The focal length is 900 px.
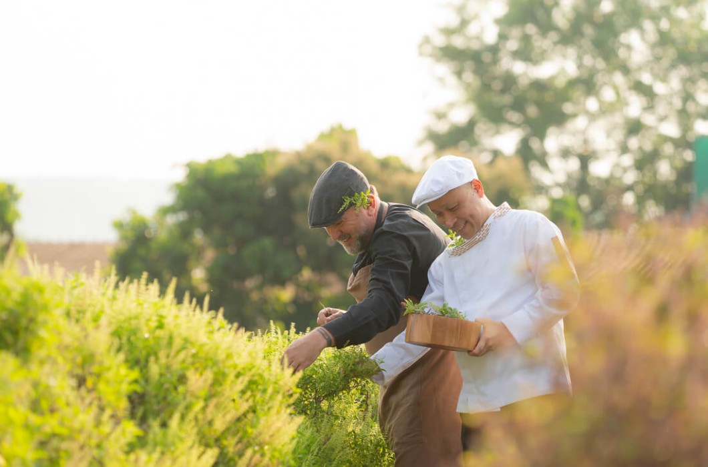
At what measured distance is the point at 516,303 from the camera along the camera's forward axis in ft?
13.6

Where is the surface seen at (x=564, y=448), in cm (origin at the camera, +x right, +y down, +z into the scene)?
(53, 55, 227)

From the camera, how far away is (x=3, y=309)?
2777mm

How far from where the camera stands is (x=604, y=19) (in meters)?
41.9

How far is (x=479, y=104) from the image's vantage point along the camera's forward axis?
41406 mm

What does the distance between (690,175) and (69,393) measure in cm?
4245

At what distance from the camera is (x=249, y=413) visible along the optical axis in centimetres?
353

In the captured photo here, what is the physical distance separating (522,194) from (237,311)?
11653 millimetres

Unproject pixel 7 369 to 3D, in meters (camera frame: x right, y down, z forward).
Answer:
(-1.01, 0.40, 2.60)

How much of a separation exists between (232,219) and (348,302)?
720 cm

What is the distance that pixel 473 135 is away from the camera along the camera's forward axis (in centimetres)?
4203

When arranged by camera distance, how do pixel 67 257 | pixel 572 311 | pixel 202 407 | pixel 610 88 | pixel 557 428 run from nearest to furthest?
pixel 557 428, pixel 572 311, pixel 202 407, pixel 610 88, pixel 67 257

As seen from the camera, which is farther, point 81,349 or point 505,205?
point 505,205

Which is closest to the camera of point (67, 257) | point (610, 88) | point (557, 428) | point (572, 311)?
point (557, 428)

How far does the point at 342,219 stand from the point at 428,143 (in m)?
37.5

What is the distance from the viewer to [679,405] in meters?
2.26

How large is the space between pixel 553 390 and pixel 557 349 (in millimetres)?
312

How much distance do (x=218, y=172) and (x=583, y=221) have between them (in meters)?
15.6

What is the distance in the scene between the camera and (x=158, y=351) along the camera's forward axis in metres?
3.34

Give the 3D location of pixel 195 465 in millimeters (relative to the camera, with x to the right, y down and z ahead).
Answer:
(-536, 784, 3027)

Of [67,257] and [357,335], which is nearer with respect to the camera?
[357,335]

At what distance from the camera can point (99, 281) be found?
12.0 feet

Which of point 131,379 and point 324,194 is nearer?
point 131,379
